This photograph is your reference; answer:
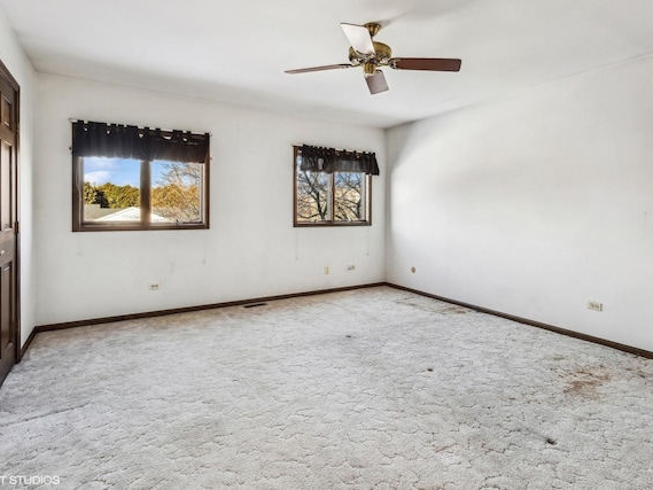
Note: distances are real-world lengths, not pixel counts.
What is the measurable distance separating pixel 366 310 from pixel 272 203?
2015 millimetres

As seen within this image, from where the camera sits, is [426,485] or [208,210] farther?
[208,210]

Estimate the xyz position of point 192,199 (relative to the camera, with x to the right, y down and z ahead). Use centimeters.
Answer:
(-173, -59, 506)

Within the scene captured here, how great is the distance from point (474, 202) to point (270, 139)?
9.68 ft

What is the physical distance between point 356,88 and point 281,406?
3491 mm

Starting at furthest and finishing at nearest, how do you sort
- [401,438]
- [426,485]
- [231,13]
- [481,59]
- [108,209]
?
[108,209] → [481,59] → [231,13] → [401,438] → [426,485]

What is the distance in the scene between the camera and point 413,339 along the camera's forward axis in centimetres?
395

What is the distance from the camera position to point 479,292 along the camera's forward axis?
16.7ft

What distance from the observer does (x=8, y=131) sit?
9.98 ft

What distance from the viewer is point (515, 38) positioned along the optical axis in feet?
10.3

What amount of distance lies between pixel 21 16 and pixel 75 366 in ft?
8.98

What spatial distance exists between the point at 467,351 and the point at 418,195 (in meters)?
3.02

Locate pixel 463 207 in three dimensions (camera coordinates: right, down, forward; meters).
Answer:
(1.88, -0.52, 5.31)

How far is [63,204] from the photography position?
4267 mm

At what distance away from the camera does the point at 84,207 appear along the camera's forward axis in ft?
14.5

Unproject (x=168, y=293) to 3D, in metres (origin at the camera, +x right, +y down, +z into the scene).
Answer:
(-1.98, 0.60, 4.90)

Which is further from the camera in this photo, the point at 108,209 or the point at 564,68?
the point at 108,209

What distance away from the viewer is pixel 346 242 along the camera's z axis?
6.35 meters

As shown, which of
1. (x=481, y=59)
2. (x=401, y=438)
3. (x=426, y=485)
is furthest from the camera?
(x=481, y=59)

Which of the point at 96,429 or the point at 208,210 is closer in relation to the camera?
the point at 96,429

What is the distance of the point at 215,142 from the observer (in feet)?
16.7

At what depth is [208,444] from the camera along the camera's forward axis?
2.16 metres

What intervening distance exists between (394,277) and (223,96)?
3.83 metres
